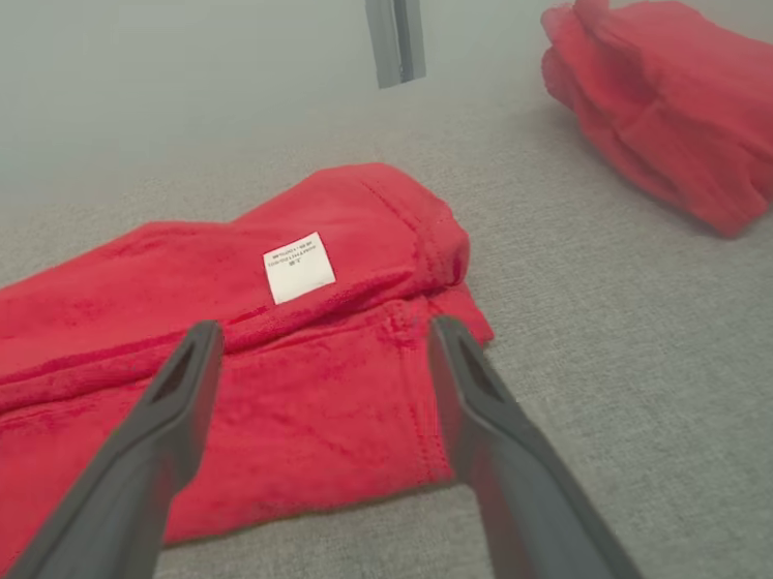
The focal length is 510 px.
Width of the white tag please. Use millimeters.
25
